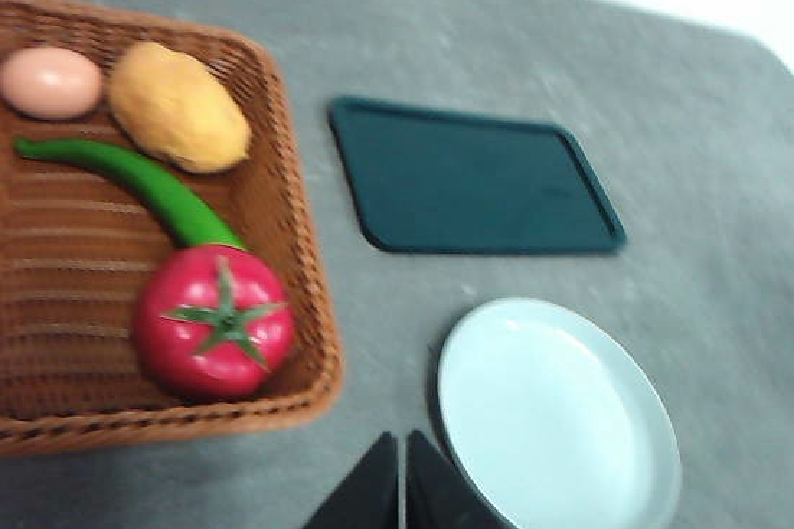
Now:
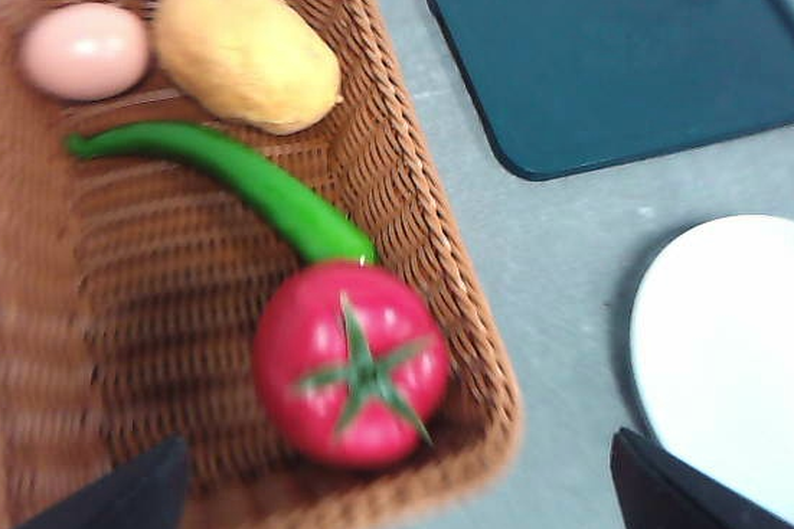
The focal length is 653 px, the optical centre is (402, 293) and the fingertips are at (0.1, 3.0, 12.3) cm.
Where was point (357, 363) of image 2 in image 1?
[222, 311]
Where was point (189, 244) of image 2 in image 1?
[99, 236]
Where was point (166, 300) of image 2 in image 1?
[69, 271]
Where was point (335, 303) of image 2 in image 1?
[211, 269]
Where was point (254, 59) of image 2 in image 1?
[185, 109]
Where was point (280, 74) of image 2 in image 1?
[203, 124]
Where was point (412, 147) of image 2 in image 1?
[295, 192]
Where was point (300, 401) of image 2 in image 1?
[171, 329]
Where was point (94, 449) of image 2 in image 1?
out of view
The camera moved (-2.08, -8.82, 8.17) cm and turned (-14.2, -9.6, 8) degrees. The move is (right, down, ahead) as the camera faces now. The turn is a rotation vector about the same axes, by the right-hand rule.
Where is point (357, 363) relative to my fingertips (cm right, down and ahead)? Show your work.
In image 1: (222, 311)
Lens distortion: small
Corrected for the turn = (222, 311) rotated by (14.2, 9.6, -8) degrees = (326, 166)
Parallax in y = 166 − 363 = -197 px
Pixels from centre = 166 − 293 = -127 px
Depth = (focal length × move down − pixels from centre × move ahead) / parallax = (653 × (-8.82) − (-127) × 8.17) / (-197) = (-5759.46 − (-1037.59)) / (-197) = -4721.87 / (-197) = 24.0 cm
Right of the camera = (x − centre x) × depth / focal length = (357 − 402) × 24.0 / 653 = -1.7 cm
Down from the camera = (y − centre y) × depth / focal length = (363 − 293) × 24.0 / 653 = 2.6 cm
From the fingertips = (right, down, depth) − fingertips = (-1.7, 2.6, 24.0) − (0.1, 3.0, 12.3) = (-1.8, -0.4, 11.7) cm
Between the fingers? no
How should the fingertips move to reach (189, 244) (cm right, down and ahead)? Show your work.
In image 1: (99, 236)
Lens distortion: small
Corrected for the turn = (99, 236) rotated by (14.2, 9.6, -8) degrees = (197, 111)
Parallax in y = 111 − 244 = -133 px
Pixels from centre = 111 − 293 = -182 px
Depth = (focal length × move down − pixels from centre × move ahead) / parallax = (653 × (-8.82) − (-182) × 8.17) / (-133) = (-5759.46 − (-1486.94)) / (-133) = -4272.52 / (-133) = 32.1 cm
Right of the camera = (x − centre x) × depth / focal length = (189 − 402) × 32.1 / 653 = -10.5 cm
Down from the camera = (y − centre y) × depth / focal length = (244 − 293) × 32.1 / 653 = -2.4 cm
From the fingertips = (right, down, depth) − fingertips = (-10.5, -2.4, 32.1) − (0.1, 3.0, 12.3) = (-10.6, -5.4, 19.8) cm
Between the fingers? no
